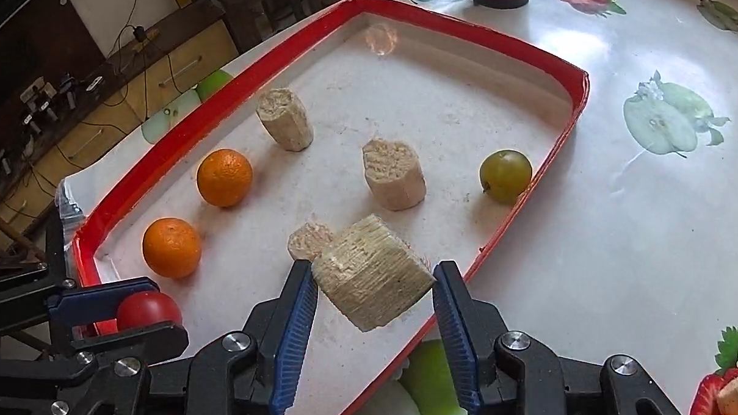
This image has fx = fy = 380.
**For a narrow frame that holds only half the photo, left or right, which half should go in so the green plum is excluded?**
left

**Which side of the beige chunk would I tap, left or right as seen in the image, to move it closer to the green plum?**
left

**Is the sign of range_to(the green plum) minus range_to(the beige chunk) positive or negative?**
positive

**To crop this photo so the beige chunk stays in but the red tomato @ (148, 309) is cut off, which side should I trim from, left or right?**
left

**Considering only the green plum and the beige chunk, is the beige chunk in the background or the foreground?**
the foreground

